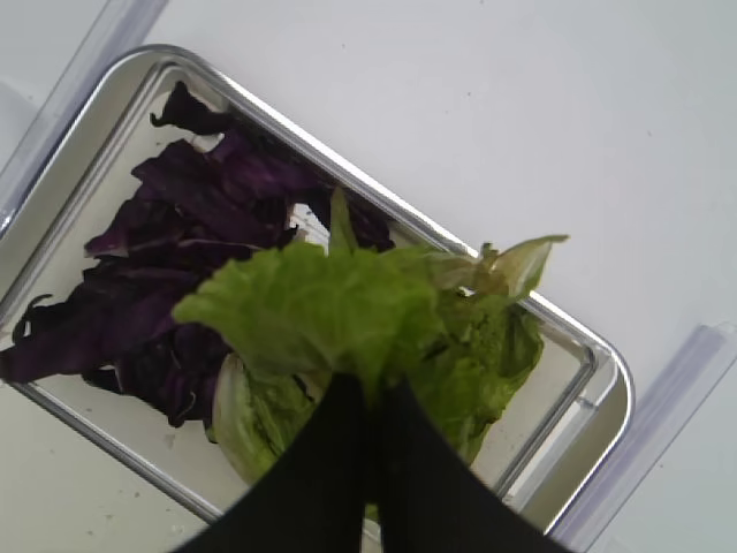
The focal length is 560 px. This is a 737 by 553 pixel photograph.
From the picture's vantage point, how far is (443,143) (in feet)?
0.812

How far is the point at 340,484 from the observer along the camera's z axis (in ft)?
0.252

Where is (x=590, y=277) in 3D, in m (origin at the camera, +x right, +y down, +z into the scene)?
(0.096, 0.008, 0.249)

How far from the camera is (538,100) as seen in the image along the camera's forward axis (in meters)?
0.245

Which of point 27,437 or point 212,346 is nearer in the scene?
point 212,346

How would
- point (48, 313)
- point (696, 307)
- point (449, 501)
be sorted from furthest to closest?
point (696, 307), point (48, 313), point (449, 501)

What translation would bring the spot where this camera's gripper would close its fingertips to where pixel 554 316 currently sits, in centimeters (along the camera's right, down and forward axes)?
(7.4, -1.0, 10.7)

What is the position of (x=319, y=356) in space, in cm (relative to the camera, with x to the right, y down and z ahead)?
(-1.1, 2.0, 11.5)

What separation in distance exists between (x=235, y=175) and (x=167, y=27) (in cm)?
7.8

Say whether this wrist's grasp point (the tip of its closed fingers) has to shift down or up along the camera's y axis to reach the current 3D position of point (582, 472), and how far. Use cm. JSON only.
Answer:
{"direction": "down", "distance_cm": 5.6}

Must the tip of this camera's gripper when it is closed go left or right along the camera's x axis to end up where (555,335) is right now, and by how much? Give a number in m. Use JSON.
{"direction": "right", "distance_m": 0.080}

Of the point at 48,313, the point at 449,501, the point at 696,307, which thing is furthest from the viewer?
the point at 696,307

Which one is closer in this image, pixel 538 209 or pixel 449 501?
pixel 449 501

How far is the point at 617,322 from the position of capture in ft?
0.820

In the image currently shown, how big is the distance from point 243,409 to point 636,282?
0.587 feet

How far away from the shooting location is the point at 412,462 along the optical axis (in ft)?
0.267

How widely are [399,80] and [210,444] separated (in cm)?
18.5

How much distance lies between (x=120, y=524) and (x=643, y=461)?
0.240 m

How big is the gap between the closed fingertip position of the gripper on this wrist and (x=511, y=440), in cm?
15.6

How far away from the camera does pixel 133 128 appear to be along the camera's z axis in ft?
0.809

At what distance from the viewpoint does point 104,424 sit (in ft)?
0.857

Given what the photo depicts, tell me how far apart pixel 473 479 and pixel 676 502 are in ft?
0.750

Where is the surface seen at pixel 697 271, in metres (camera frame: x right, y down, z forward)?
(0.142, 0.005, 0.247)

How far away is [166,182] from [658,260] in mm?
211

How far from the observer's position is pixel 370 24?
0.245 m

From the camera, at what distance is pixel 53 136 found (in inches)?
9.82

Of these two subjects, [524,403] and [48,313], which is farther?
[524,403]
